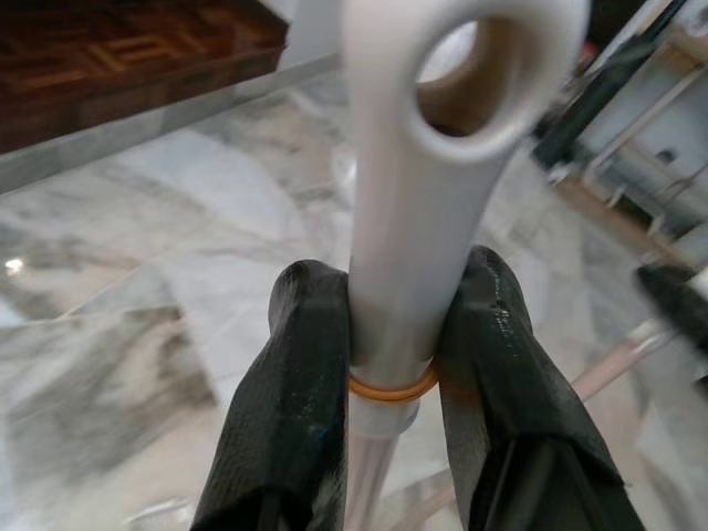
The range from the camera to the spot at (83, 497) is 66 cm.
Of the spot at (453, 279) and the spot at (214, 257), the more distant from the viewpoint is the spot at (214, 257).
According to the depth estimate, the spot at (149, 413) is 78 cm from the camera.
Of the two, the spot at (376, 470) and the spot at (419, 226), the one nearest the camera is the spot at (419, 226).
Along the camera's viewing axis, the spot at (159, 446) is 75 cm out.
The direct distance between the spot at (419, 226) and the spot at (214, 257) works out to 99 cm.
